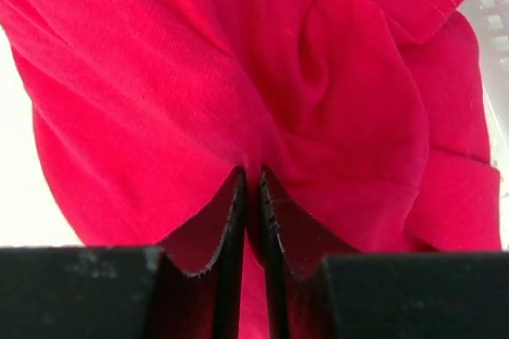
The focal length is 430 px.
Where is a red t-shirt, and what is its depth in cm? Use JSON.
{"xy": [228, 54], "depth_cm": 13.6}
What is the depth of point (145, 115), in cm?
14.3
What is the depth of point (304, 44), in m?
0.17
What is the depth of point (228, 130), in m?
0.13
